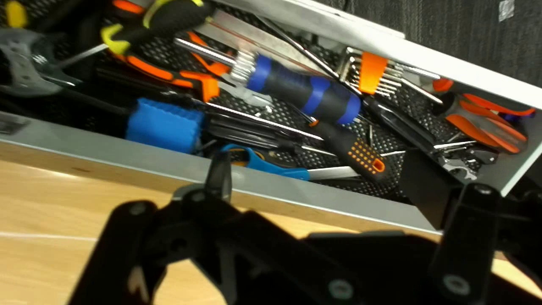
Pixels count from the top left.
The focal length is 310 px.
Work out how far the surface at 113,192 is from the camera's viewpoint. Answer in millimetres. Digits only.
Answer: 231
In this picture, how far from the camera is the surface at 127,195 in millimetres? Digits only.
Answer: 232
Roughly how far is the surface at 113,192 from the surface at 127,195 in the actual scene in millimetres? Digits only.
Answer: 10
